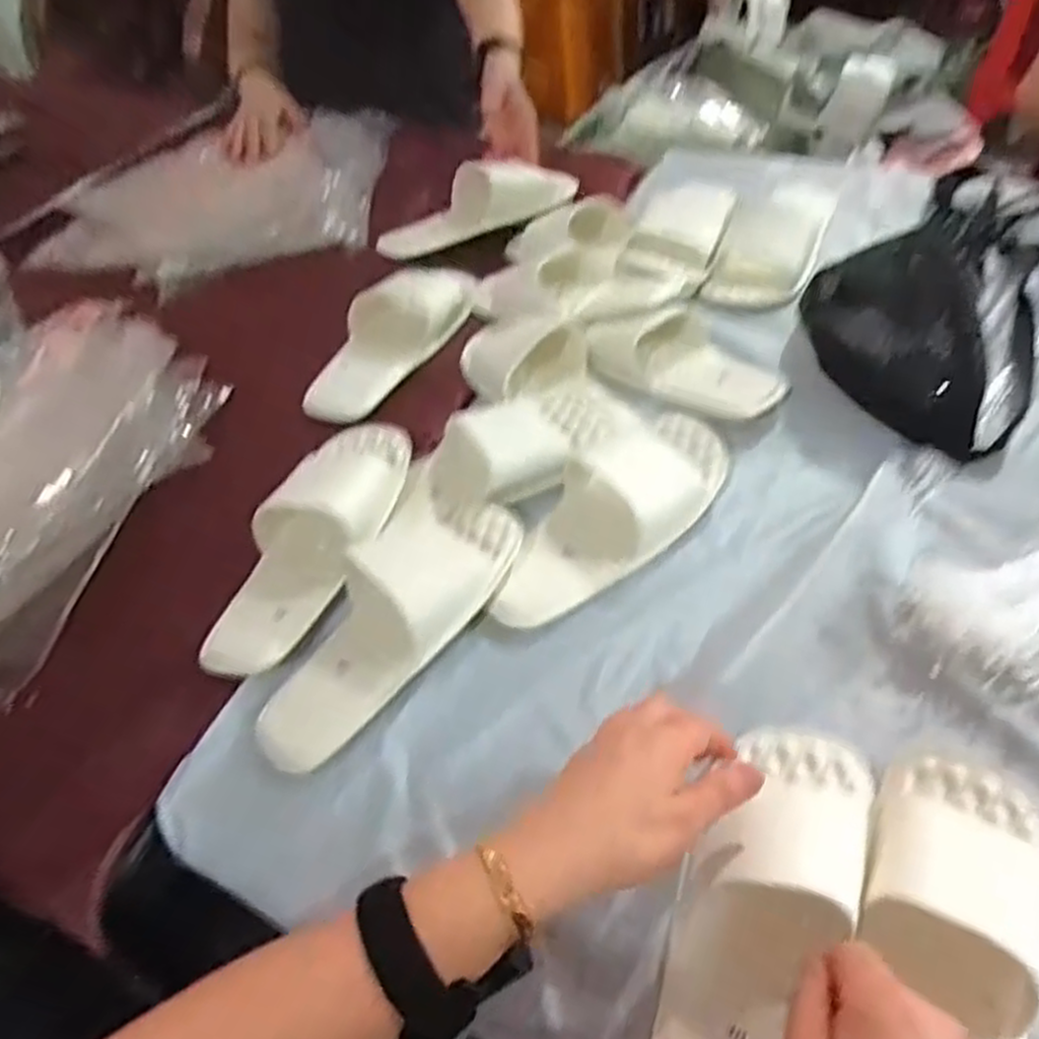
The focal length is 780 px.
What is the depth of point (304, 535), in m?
0.592
